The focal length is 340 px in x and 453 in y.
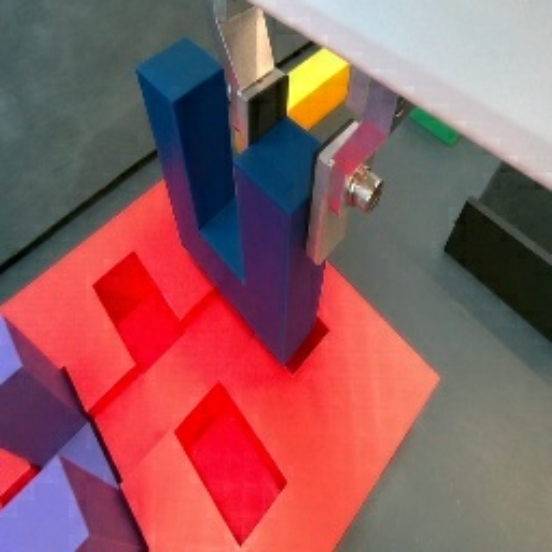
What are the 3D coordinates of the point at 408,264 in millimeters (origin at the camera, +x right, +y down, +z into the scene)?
(126, -10, 305)

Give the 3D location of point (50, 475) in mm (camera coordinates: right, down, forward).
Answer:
(-88, 59, 134)

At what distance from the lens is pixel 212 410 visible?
229mm

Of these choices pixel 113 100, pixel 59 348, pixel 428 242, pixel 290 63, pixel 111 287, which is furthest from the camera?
pixel 290 63

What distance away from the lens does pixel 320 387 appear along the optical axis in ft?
0.666

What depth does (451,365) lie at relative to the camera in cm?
26.2

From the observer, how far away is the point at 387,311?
28.5cm

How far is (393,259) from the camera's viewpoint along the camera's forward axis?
1.007 ft

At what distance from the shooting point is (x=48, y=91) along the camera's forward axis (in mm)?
319

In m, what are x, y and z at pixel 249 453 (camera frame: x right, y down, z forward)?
(-0.014, 0.090, 0.230)

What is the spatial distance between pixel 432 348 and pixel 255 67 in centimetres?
22.0

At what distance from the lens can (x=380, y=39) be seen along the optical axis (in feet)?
0.227

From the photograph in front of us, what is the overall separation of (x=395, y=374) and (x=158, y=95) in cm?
17.5

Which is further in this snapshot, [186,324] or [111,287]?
[111,287]

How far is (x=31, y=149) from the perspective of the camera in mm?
316

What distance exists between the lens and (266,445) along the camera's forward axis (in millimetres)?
190

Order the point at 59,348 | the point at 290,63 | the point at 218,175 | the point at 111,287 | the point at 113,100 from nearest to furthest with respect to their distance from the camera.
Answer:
the point at 218,175, the point at 59,348, the point at 111,287, the point at 113,100, the point at 290,63

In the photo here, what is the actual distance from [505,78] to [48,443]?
23.3 centimetres

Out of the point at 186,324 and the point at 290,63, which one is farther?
the point at 290,63

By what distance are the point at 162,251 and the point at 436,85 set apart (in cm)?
21.7

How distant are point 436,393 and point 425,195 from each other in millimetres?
158

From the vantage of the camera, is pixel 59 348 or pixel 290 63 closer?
pixel 59 348

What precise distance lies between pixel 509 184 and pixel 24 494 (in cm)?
38.6
